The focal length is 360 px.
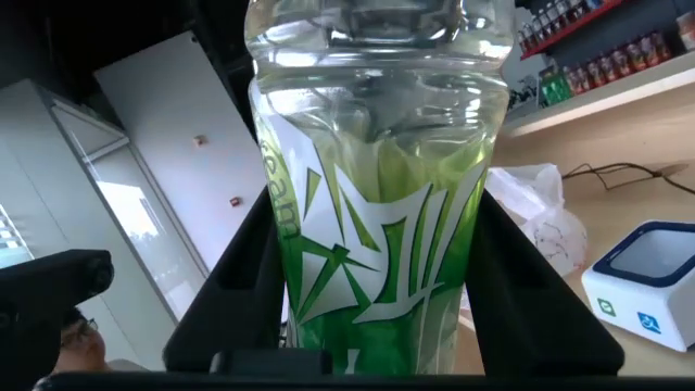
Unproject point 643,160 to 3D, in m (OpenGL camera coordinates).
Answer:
(0.597, 0.076, -0.713)

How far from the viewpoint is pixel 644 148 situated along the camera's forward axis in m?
0.702

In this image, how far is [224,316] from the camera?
7.5cm

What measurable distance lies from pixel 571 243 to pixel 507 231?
1.601 feet

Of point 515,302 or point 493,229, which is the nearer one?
point 515,302

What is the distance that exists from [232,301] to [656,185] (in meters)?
0.765

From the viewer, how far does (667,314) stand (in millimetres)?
310

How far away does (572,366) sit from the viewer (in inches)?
2.58

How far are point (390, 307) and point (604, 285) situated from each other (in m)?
0.389

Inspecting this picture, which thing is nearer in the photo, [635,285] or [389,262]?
[389,262]

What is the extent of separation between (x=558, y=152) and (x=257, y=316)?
100.8 centimetres

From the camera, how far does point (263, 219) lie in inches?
4.02

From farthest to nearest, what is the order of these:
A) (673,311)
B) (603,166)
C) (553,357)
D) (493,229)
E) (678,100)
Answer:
(603,166)
(678,100)
(673,311)
(493,229)
(553,357)

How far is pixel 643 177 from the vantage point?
0.655 m

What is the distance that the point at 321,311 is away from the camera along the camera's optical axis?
9.2cm

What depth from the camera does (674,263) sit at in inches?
12.91

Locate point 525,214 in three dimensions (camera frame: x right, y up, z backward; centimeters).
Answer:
(30.9, -2.9, -61.5)

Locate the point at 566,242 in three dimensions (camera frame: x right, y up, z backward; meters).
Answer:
(0.310, -0.063, -0.501)

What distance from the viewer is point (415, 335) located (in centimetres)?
9.5

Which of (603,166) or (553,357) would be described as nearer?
(553,357)

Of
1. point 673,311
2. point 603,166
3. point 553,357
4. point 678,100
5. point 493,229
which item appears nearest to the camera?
point 553,357

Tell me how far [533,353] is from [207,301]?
6.6cm
